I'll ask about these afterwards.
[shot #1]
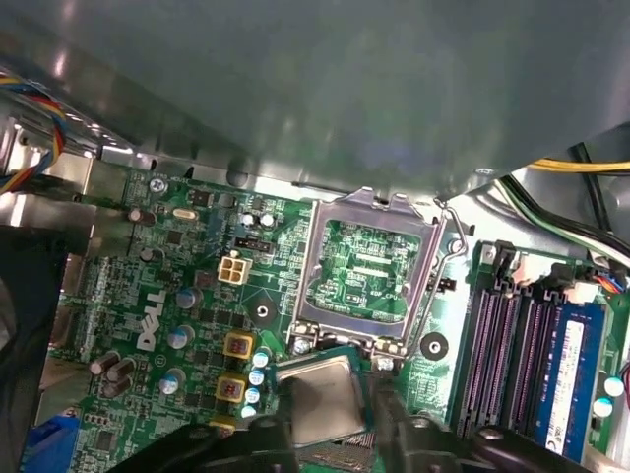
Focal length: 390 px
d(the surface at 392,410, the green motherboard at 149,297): 11.0 cm
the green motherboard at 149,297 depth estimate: 16.8 cm
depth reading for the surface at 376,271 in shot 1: 16.8 cm
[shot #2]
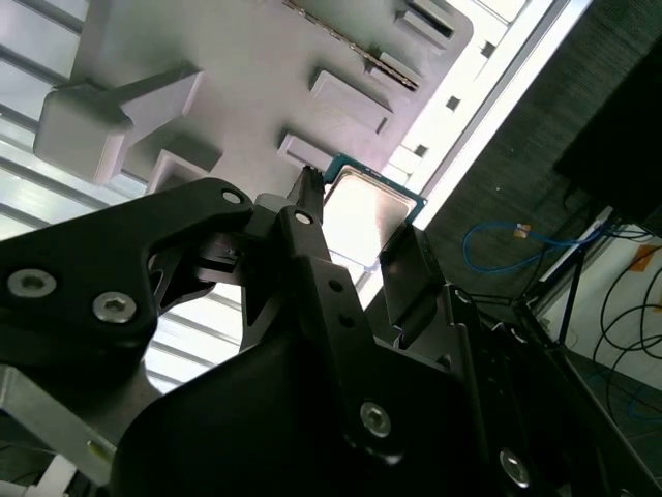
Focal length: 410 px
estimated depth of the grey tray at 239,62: 27.0 cm
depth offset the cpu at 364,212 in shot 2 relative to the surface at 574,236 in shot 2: -115.9 cm
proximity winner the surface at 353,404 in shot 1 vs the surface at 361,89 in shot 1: the surface at 361,89 in shot 1
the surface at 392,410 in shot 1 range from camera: 12.2 cm
